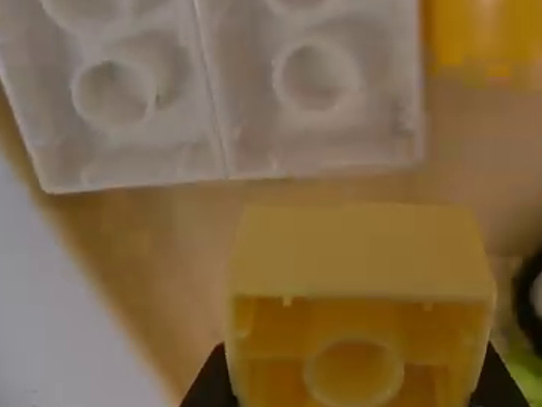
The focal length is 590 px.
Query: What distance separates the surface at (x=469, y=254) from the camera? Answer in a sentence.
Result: As far as I can tell, the surface at (x=469, y=254) is 0.071 m from the camera.
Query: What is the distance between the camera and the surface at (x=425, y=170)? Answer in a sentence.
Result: Relative to the camera, the surface at (x=425, y=170) sits at a depth of 0.114 m.
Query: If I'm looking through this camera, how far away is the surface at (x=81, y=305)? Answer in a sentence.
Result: The surface at (x=81, y=305) has a depth from the camera of 0.141 m.
